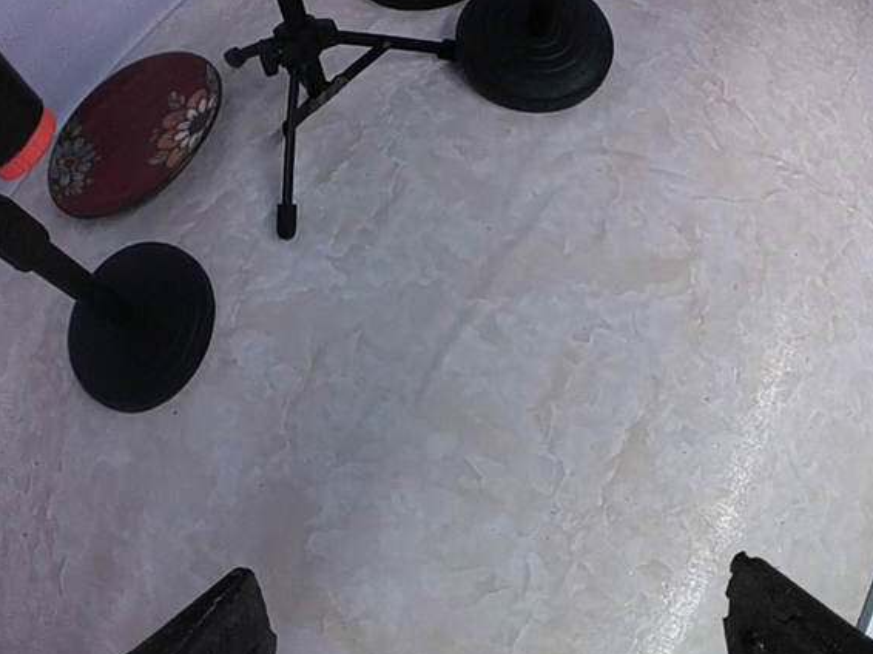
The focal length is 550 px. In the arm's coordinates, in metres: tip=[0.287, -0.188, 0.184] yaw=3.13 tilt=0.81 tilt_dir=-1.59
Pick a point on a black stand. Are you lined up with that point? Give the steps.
Black stand: at (144, 310)
Where the gripper would land, going straight down: (492, 553)
Error right in the picture ≈ -0.208 m
Error up in the picture ≈ 0.129 m
Picture right, in the arm's axes = (cos(yaw), sin(yaw)) = (cos(3.13), sin(3.13)) = (-1.000, 0.012)
Picture up, in the arm's axes = (-sin(yaw), cos(yaw)) = (-0.012, -1.000)
Move = error right × picture right + error up × picture up = -0.208 × (-1.000, 0.012) + 0.129 × (-0.012, -1.000) = (0.206, -0.131) m
Goal = tip + move = (0.287, -0.188) + (0.206, -0.131) = (0.493, -0.319) m
Length of the move = √(0.206² + (-0.131)²) = 0.244 m
Lined up (within 0.02 m)? 0.244 ≥ 0.02, so no
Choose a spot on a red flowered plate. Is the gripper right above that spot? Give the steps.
Red flowered plate: at (144, 122)
Where the gripper would land, going straight down: (492, 553)
Error right in the picture ≈ -0.265 m
Error up in the picture ≈ 0.291 m
Picture right, in the arm's axes = (cos(yaw), sin(yaw)) = (cos(3.13), sin(3.13)) = (-1.000, 0.012)
Picture up, in the arm's axes = (-sin(yaw), cos(yaw)) = (-0.012, -1.000)
Move = error right × picture right + error up × picture up = -0.265 × (-1.000, 0.012) + 0.291 × (-0.012, -1.000) = (0.262, -0.294) m
Goal = tip + move = (0.287, -0.188) + (0.262, -0.294) = (0.549, -0.482) m
Length of the move = √(0.262² + (-0.294)²) = 0.394 m
Lined up (within 0.02 m)? 0.394 ≥ 0.02, so no
